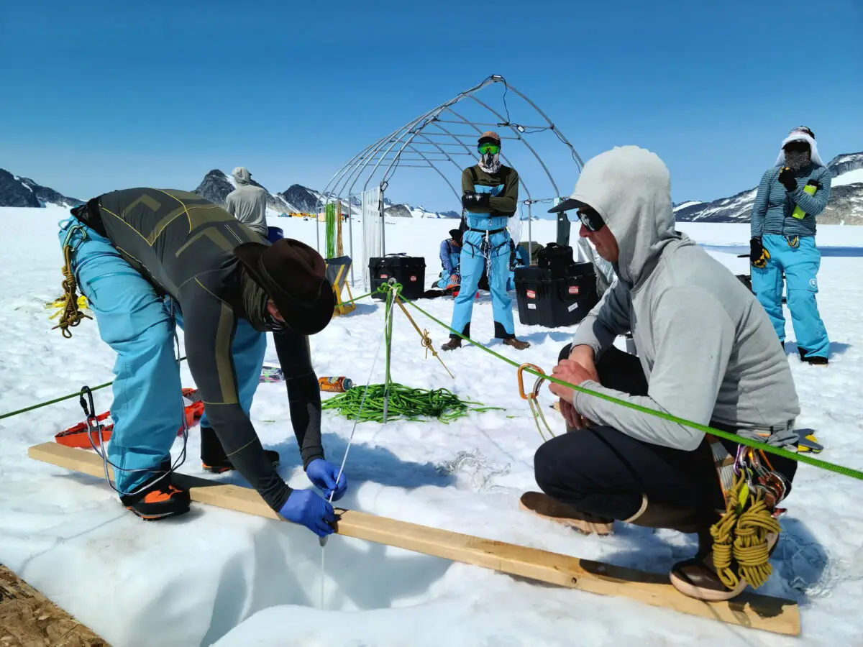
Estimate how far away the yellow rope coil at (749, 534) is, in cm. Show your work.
Edges: (747, 484), (726, 587)
Physical size ≈ 28.6 cm
Size in the image = √((747 − 726)² + (587 − 484)²) = 105 px
Focal length ≈ 560 px
Depth = focal length × physical size ÷ size in the image = 560 × 28.6 ÷ 105 = 152.5 cm
